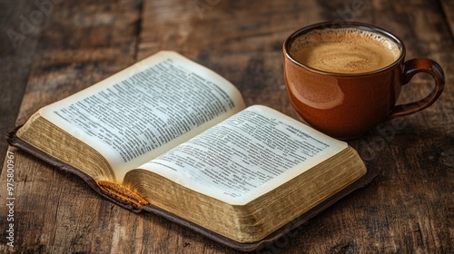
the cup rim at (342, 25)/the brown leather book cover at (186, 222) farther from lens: cup rim
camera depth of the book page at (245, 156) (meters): 0.77
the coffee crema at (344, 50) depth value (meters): 0.85
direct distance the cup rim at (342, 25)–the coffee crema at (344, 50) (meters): 0.03
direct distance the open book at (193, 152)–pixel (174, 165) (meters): 0.02
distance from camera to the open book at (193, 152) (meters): 0.77
